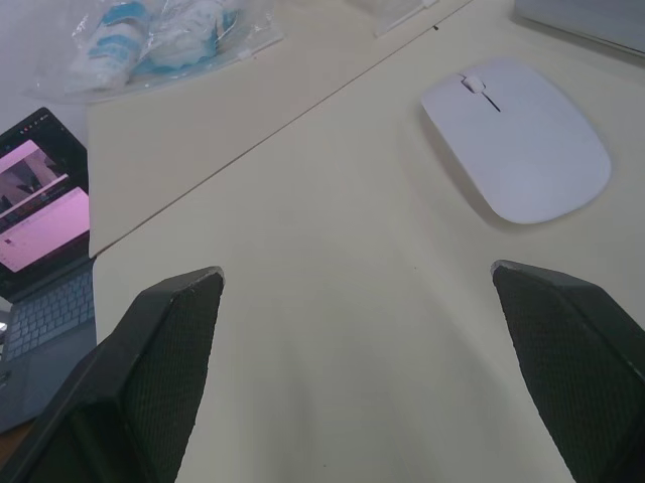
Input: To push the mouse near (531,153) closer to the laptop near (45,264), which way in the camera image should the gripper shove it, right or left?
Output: left
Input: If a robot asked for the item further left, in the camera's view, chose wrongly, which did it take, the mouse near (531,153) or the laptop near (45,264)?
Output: the mouse
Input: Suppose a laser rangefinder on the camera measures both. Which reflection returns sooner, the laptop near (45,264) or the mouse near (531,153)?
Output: the mouse
